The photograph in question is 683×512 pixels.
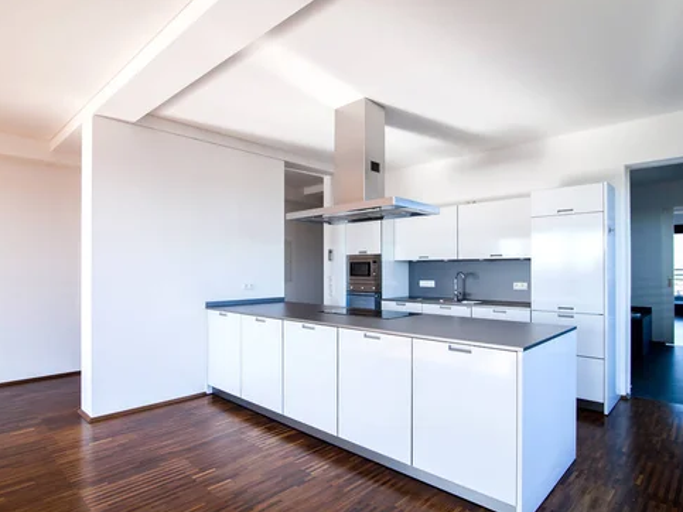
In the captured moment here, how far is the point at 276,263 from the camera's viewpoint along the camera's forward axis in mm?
4740

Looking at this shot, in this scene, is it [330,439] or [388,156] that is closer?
[330,439]

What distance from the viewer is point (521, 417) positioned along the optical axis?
2.06 metres

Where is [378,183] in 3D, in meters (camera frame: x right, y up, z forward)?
(0.30, 0.61, 3.56)

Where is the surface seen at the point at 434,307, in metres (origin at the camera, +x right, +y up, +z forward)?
(1.06, -0.60, 4.91)

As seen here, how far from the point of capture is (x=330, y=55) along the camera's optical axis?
2705 millimetres

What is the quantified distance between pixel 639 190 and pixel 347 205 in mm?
6698

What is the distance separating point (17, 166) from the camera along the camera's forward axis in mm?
4424

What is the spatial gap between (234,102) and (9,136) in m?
2.67

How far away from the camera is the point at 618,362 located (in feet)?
14.0

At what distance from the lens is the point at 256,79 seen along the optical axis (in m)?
3.03

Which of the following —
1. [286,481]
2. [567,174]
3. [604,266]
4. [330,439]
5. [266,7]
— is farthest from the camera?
[567,174]

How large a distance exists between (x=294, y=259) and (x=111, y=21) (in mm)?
6229

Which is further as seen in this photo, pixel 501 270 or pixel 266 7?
pixel 501 270

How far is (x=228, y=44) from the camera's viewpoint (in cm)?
231

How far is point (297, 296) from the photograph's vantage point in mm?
8370

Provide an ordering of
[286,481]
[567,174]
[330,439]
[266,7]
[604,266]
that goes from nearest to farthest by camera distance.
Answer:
[266,7] < [286,481] < [330,439] < [604,266] < [567,174]

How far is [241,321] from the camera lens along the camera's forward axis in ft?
12.1

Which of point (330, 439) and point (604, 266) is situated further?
point (604, 266)

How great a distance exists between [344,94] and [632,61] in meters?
1.93

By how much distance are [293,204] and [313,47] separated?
5834mm

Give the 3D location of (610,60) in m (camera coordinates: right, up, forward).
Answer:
(1.74, 1.28, 2.91)

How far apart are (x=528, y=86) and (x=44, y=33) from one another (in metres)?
3.28
